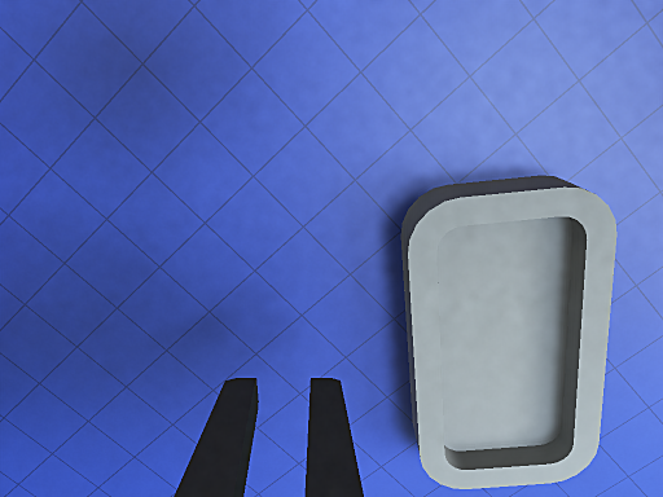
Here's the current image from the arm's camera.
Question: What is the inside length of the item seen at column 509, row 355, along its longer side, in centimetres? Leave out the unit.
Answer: 7.7

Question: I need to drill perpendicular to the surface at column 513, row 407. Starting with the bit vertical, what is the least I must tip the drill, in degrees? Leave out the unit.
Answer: 0

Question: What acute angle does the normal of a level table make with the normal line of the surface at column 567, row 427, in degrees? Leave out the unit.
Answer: 88

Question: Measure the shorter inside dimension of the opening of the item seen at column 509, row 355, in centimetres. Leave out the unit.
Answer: 3.8

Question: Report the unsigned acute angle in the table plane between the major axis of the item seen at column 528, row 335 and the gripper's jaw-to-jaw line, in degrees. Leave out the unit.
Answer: 84

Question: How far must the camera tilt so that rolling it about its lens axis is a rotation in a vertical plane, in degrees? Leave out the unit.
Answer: 71

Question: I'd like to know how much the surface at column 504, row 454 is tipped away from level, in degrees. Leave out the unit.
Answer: 89

